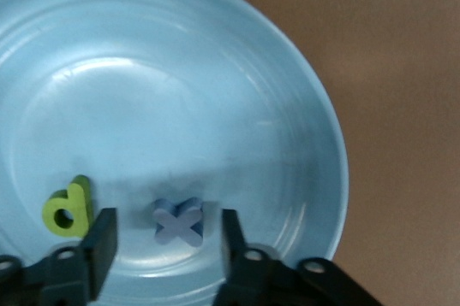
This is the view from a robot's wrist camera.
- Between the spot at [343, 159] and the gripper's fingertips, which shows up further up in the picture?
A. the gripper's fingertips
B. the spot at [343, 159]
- B
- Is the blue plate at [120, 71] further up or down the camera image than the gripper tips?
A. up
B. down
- A
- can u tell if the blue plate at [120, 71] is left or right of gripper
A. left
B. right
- A
